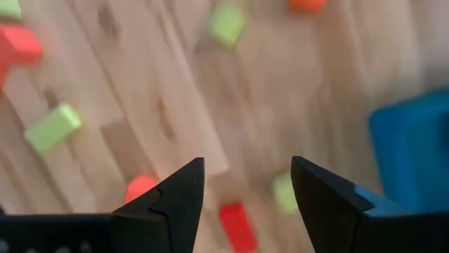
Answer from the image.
- Is the yellow-green block at 52,130 wider than what fits between fingers that open to 20 millimetres?
A: No
B: Yes
- B
- Horizontally in the photo, is the path from the bright red bar block at 236,224 to the orange-red block at 21,49 to the right or to the left?
A: left
B: right
- A
- left or right: which way must the yellow-green block at 52,130 shift to be centred horizontally in the frame?
A: right
B: left
- A
- To put the bright red bar block at 236,224 at the orange-red block at 21,49, which way in the frame must it move? Pick up or down.
A: down
B: up
- B
- In the picture, is the yellow-green cube at 283,185 further left or further right than the orange-red block at 21,49?
A: left
B: right
- B
